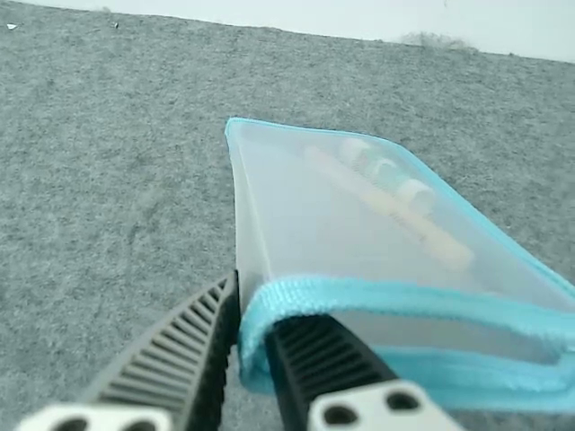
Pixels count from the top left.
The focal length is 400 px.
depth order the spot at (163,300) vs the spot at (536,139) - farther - The spot at (536,139)
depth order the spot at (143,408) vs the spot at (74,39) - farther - The spot at (74,39)
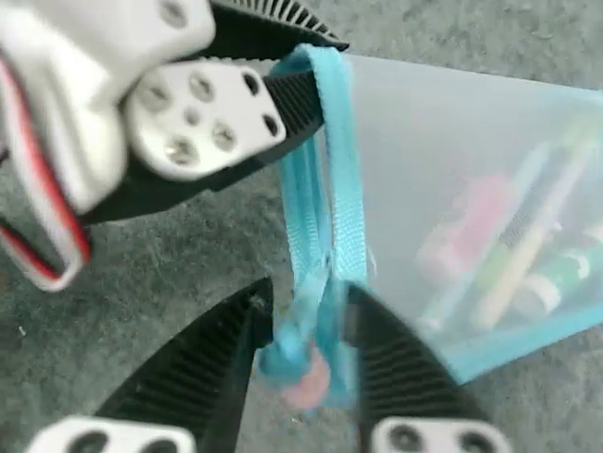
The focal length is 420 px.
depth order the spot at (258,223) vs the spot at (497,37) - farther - The spot at (497,37)
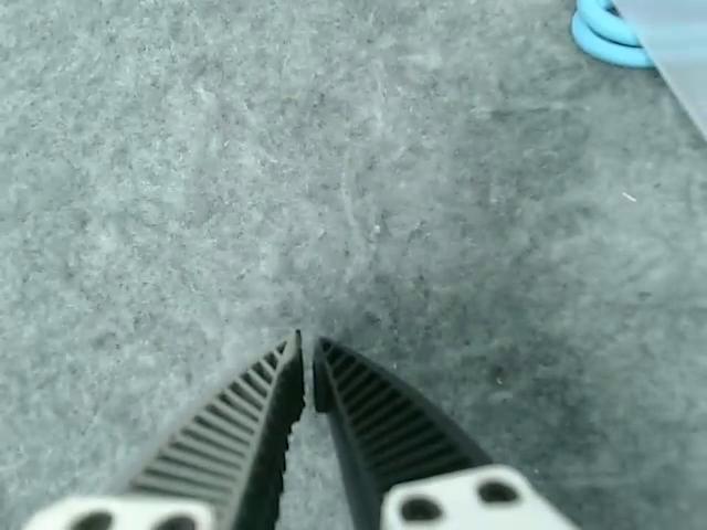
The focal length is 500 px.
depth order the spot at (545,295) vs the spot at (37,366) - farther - The spot at (37,366)
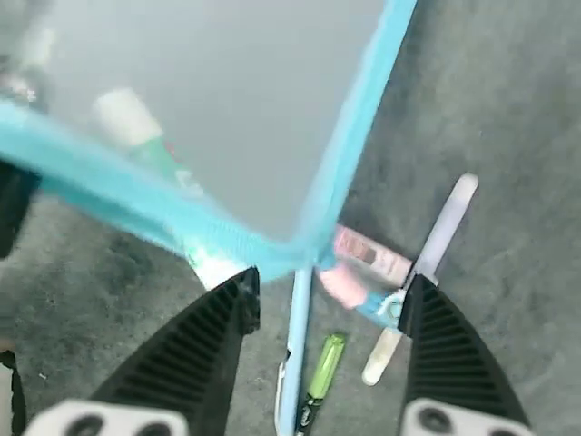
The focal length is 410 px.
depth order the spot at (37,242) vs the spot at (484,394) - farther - The spot at (37,242)
